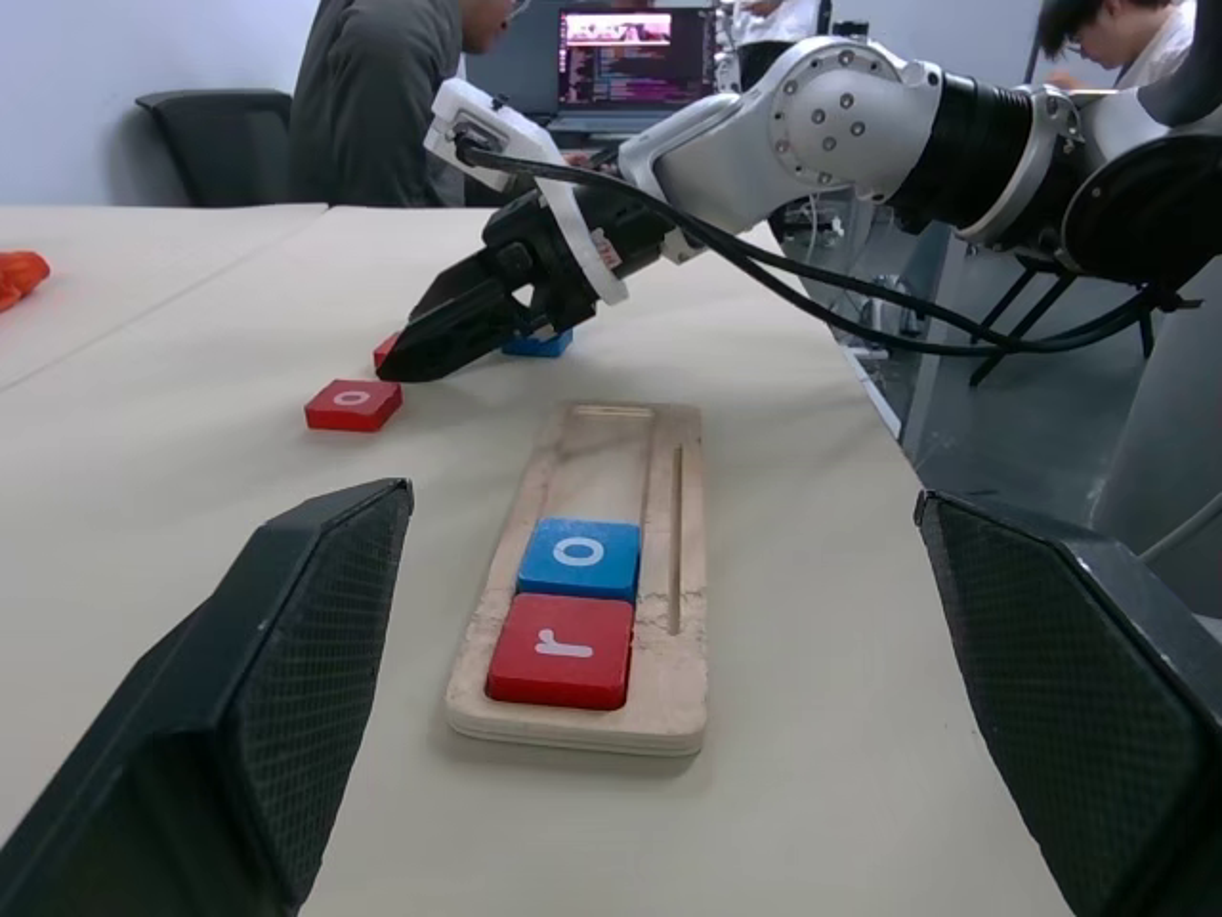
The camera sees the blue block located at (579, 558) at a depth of 20.0 cm.
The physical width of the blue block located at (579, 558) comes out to 3.0 cm.
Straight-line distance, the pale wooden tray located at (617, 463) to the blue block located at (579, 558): 6.6 cm.
